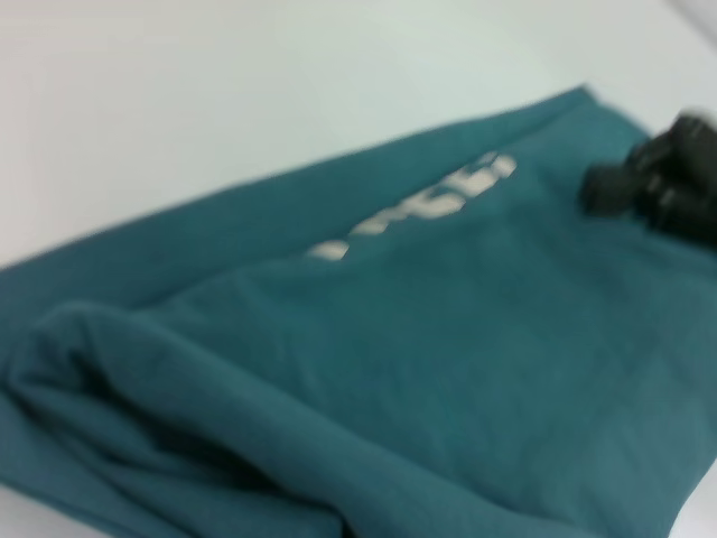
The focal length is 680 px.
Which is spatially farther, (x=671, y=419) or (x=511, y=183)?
(x=511, y=183)

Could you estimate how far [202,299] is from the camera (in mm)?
280

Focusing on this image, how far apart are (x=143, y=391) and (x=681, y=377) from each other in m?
0.288

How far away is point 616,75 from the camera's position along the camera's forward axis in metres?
0.665

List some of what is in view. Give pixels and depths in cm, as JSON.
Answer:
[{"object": "bunched shirt", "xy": [393, 370], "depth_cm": 30.3}]

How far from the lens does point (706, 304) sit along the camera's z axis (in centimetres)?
41.2

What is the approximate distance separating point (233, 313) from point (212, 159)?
114 mm

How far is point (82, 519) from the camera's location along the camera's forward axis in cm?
22.3

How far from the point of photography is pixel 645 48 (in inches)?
29.17

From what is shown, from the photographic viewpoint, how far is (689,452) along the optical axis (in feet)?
1.148

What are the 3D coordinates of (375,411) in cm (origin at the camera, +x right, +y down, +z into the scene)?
(1.0, 5.8, 28.6)

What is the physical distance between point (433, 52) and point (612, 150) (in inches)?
6.13

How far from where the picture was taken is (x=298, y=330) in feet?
0.959

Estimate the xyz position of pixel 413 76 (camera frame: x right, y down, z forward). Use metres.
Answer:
(0.046, -0.145, 0.503)

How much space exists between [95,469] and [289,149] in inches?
8.65

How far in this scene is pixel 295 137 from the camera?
1.321ft

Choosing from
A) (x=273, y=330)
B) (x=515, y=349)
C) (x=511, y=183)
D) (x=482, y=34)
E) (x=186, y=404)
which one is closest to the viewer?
(x=186, y=404)

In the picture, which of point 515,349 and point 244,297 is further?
point 515,349
